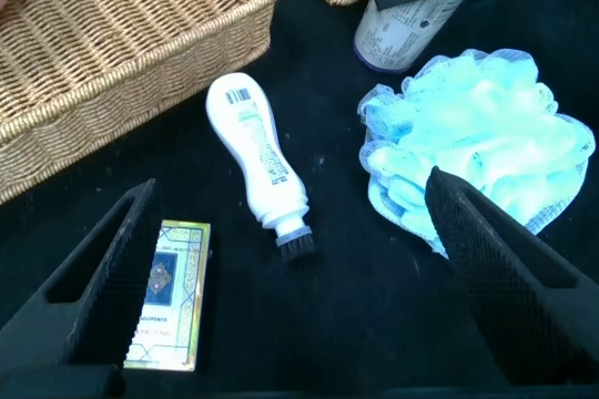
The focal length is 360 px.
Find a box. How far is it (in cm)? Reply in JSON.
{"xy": [170, 294], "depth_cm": 23.5}
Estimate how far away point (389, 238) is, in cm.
28.6
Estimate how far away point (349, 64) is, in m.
0.338
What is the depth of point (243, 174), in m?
0.268
